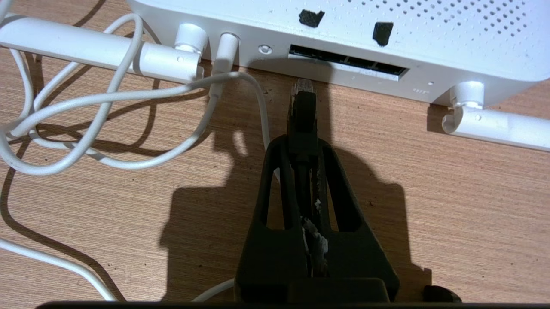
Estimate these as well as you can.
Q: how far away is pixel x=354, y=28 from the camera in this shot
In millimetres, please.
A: 114mm
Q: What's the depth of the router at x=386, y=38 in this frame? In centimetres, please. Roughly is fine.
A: 11cm
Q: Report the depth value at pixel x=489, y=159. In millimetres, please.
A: 146mm
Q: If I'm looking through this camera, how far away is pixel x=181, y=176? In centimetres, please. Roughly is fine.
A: 13cm
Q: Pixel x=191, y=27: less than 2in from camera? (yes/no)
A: no
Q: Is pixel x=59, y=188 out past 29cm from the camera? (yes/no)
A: no
